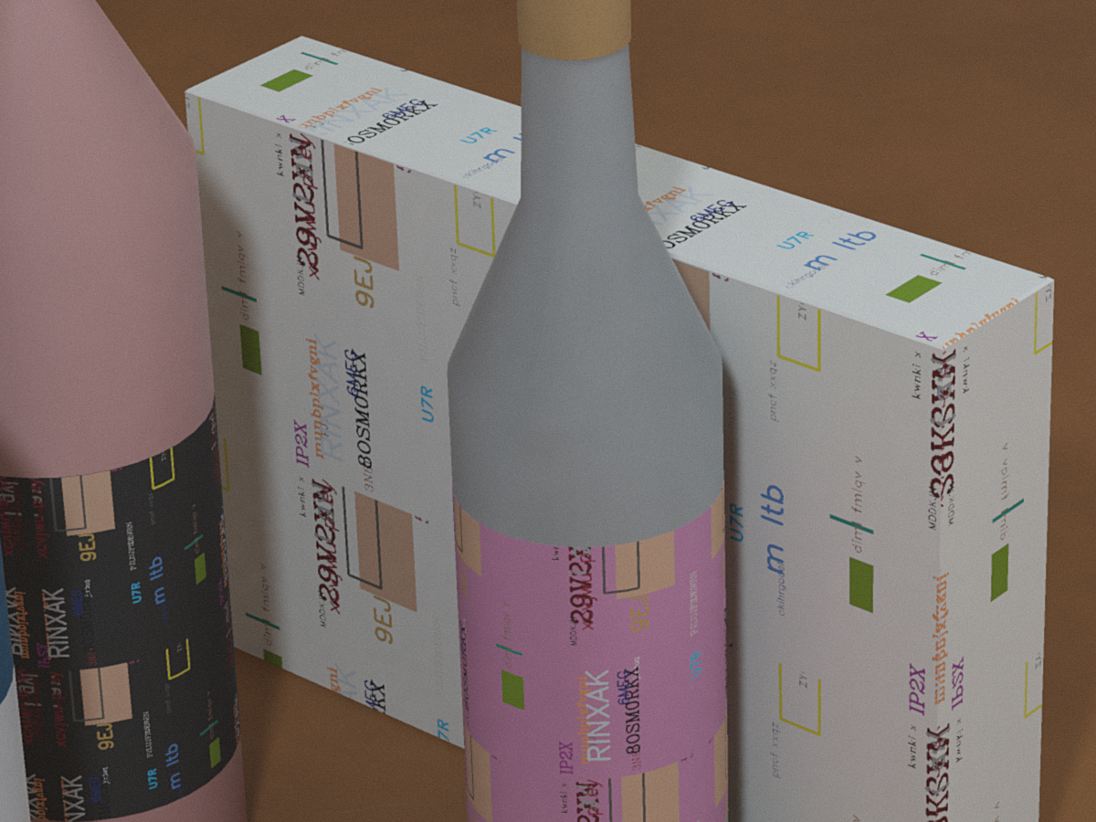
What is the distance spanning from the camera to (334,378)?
1.321 metres

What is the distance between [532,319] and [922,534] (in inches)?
5.04

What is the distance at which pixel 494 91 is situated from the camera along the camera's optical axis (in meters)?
1.800

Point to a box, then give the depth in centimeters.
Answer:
[822, 438], 119.2 centimeters

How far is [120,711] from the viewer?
123.4 centimetres

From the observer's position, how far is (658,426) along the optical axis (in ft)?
3.772

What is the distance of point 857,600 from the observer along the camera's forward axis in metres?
1.207

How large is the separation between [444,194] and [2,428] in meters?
0.155

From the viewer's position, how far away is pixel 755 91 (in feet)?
5.879

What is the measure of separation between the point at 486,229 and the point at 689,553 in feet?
0.431

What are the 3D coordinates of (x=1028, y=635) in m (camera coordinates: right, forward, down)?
(0.139, 1.231, 0.065)

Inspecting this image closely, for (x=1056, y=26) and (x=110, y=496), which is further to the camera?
(x=1056, y=26)

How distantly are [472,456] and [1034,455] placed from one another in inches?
6.38

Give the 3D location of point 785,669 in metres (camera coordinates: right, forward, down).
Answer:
(0.069, 1.238, 0.075)

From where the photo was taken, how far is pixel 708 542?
1.182 meters

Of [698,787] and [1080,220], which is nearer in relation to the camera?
[698,787]

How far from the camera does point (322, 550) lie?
1358mm

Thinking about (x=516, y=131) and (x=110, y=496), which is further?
(x=516, y=131)
